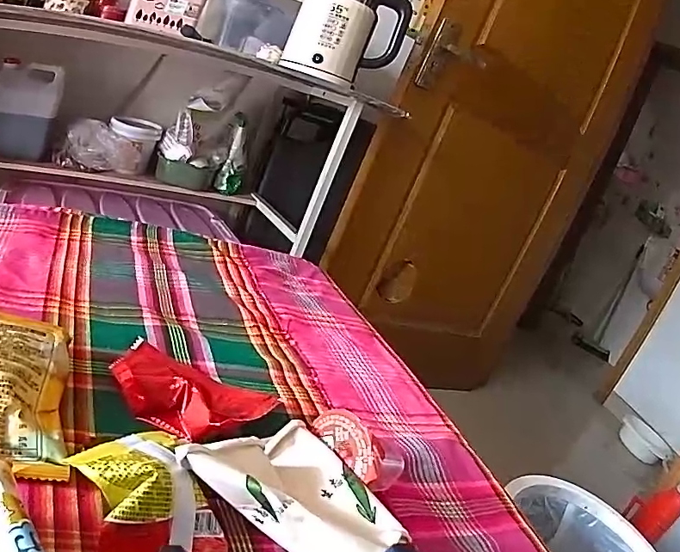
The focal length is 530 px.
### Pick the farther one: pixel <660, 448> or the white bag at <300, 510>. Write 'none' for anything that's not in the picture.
Pixel <660, 448> is the more distant one.

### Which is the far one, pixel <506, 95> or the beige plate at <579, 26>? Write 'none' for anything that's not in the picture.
none

